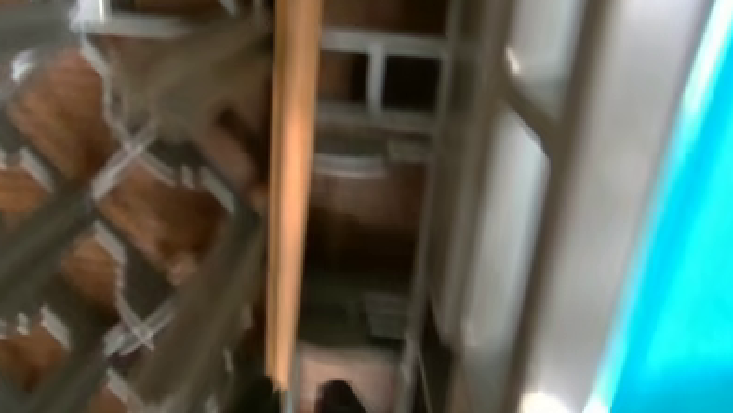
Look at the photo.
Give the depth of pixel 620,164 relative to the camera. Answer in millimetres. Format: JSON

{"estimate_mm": 66}

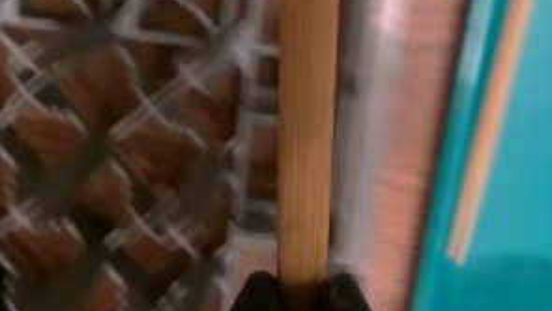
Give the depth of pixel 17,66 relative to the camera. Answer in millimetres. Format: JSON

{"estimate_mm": 271}

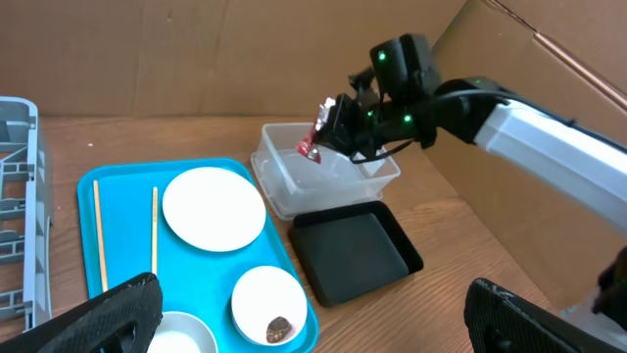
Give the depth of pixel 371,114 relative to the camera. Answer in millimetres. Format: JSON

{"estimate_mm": 433}

